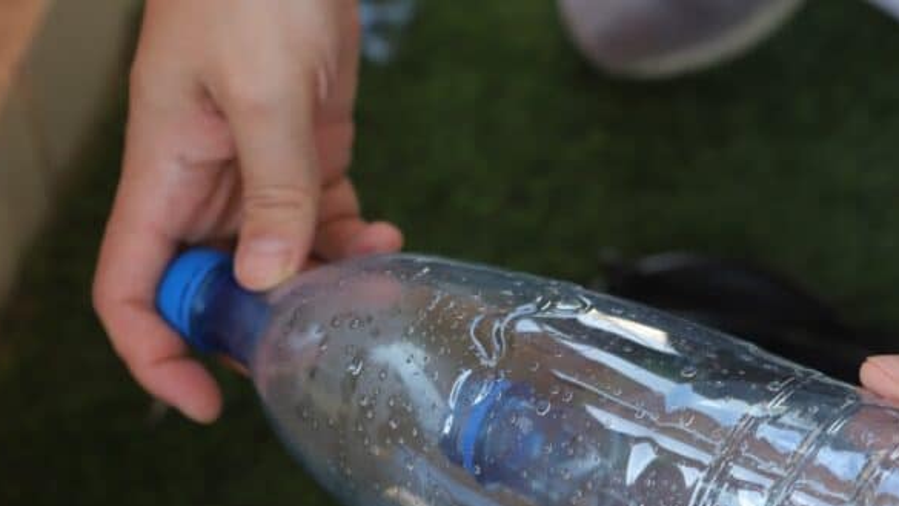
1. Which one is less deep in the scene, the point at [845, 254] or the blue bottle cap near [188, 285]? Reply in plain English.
The closer one is the blue bottle cap near [188, 285].
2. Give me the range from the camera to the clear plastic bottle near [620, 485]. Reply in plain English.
I'd say 23.9 inches.
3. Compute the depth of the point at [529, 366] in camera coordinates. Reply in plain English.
Close to 24.3 inches.
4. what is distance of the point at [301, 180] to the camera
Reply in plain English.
Maybe 24.6 inches.
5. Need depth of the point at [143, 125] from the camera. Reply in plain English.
Its depth is about 25.1 inches.
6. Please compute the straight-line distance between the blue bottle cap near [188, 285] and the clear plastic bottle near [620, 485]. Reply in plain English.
About 5.9 inches, straight-line.
